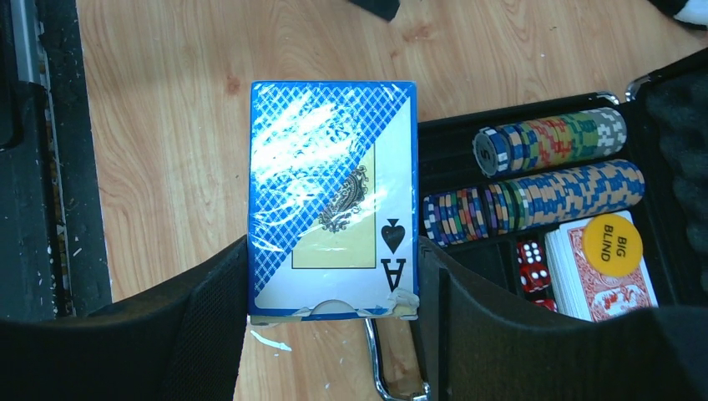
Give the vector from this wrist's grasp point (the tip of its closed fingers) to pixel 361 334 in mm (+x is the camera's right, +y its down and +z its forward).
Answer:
(15, 87, 132)

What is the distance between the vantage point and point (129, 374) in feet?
0.202

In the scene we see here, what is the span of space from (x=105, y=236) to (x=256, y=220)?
0.210 meters

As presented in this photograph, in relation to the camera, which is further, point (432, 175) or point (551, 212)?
point (432, 175)

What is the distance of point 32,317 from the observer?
10.25 inches

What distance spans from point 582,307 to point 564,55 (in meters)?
0.226

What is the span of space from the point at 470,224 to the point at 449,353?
179 millimetres

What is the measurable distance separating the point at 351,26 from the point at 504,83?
147 millimetres

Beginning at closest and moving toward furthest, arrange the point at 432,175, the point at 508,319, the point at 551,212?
the point at 508,319 → the point at 551,212 → the point at 432,175

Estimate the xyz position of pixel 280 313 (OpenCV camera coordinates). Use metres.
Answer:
(-0.025, 0.040, 0.124)

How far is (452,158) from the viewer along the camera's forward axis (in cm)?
29.9

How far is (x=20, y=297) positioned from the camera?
26.1 cm

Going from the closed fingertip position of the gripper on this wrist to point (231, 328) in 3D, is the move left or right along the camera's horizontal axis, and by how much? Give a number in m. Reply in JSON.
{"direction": "left", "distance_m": 0.031}

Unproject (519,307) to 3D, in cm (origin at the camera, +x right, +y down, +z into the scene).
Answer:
(3.7, 2.3, 7.8)

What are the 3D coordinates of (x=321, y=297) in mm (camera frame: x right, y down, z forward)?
(-10, 35, 126)

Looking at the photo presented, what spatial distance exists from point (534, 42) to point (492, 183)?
158 millimetres

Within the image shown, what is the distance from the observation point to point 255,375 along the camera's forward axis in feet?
0.887

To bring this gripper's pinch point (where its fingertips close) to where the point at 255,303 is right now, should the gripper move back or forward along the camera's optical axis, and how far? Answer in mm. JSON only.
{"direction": "back", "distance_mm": 23}

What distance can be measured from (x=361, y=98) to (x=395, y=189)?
3.8 cm

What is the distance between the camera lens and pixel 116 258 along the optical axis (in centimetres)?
27.3

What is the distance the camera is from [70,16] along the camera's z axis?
0.314m

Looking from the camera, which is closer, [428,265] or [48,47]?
[428,265]

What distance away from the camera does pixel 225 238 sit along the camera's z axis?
0.283 metres

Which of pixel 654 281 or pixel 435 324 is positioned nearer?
pixel 435 324

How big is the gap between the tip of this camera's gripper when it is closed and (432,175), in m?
0.168

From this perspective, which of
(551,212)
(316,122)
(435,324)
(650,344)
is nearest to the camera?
(650,344)

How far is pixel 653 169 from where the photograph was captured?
27.8 cm
